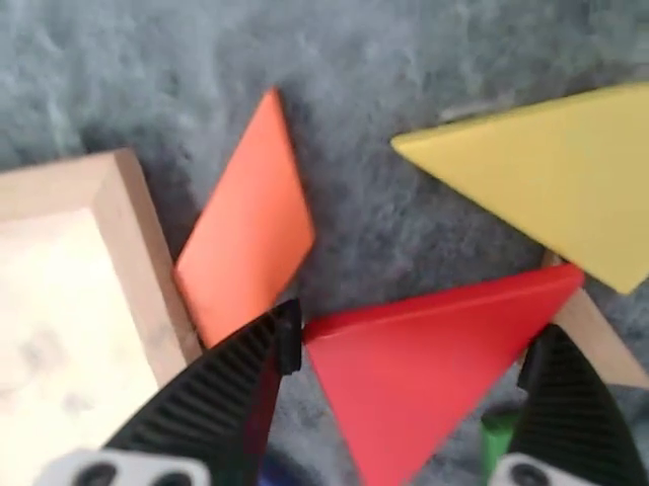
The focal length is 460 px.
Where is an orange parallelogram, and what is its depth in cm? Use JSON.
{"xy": [248, 244], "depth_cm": 10.6}
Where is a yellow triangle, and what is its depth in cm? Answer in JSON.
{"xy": [548, 172], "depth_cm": 9.9}
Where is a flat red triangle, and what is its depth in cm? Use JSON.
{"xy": [436, 354], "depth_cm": 11.2}
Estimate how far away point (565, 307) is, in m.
0.113
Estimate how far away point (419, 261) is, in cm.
11.6
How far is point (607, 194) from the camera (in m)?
0.100
